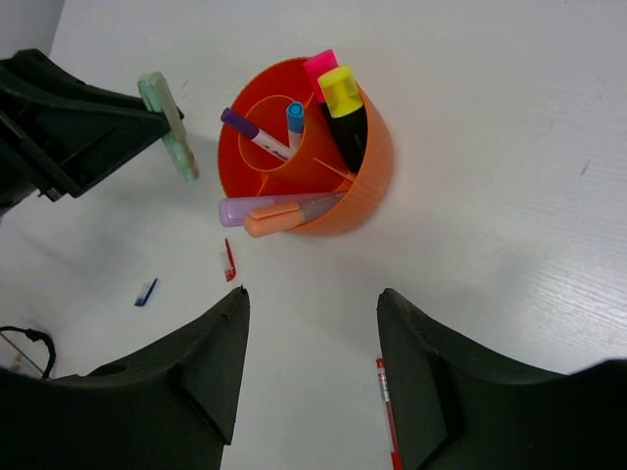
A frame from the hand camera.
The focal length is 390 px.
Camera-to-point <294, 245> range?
42.0 centimeters
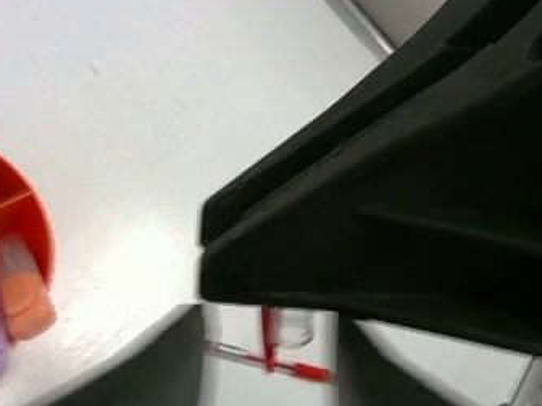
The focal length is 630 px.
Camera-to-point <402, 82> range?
13.3 centimeters
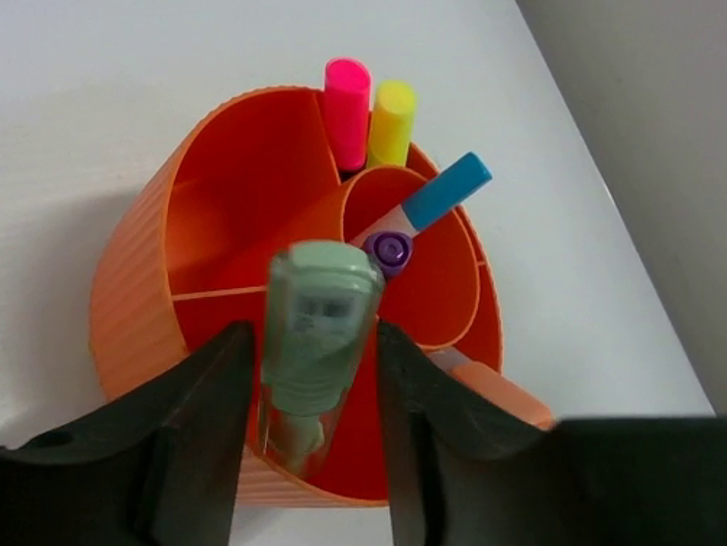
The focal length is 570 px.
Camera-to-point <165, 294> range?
14.6 centimeters
